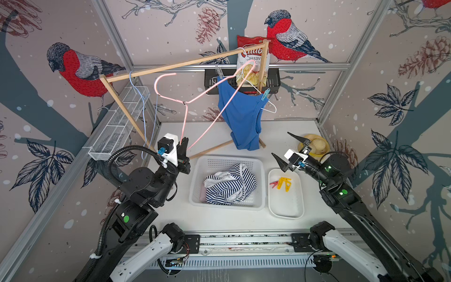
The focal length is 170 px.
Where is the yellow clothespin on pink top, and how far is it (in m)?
(288, 183), 0.934 m
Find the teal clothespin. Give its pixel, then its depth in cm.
(265, 93), 70.9 cm
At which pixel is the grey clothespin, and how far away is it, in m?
(221, 75), 0.817 m
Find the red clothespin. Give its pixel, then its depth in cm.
(274, 183), 92.2 cm
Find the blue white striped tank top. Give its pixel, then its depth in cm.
(233, 186), 77.7 cm
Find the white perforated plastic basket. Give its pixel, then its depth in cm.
(203, 166), 92.1 cm
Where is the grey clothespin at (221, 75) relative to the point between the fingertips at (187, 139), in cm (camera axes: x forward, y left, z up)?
25.9, -9.7, 30.3
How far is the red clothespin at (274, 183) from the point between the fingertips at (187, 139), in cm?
58.2
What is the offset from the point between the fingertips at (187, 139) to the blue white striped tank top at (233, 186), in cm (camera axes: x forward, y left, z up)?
21.9, -15.6, -21.6
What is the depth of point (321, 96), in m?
1.161
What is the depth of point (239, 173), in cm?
85.5
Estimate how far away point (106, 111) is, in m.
0.771
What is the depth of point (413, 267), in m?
0.394
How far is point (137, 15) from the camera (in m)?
0.778
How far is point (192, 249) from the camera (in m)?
0.732
